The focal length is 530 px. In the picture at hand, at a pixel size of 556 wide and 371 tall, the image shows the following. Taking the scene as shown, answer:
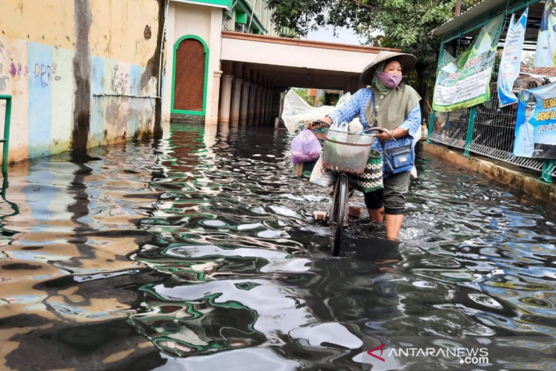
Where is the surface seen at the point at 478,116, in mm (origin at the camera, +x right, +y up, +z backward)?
(4834, 1660, -12867)

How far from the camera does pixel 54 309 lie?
9.53 ft

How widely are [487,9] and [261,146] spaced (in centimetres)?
653

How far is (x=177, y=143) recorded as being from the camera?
43.1 feet

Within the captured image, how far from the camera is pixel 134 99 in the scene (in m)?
12.9

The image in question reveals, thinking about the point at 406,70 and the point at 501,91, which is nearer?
the point at 406,70

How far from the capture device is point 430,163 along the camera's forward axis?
13.3m

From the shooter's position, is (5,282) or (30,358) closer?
(30,358)

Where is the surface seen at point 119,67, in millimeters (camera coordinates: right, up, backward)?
(-3482, 2587, -11703)

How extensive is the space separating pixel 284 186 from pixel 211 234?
128 inches

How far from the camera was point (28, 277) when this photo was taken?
3348 millimetres

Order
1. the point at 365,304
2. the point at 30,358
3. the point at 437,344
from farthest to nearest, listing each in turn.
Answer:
the point at 365,304, the point at 437,344, the point at 30,358

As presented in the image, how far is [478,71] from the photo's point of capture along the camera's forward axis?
12.6m

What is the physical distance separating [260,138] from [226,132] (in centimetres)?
194

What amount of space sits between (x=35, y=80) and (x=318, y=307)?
22.4 ft

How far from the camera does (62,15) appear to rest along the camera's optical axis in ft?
29.0

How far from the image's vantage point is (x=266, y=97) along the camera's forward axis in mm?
43594

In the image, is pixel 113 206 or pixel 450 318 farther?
pixel 113 206

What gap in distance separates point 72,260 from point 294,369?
2006mm

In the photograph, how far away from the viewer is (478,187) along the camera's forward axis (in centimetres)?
929

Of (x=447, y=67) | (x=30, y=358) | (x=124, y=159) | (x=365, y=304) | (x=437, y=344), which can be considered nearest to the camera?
(x=30, y=358)

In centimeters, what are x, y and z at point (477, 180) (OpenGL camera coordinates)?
(390, 10, -1041)

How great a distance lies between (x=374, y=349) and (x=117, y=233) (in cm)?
265
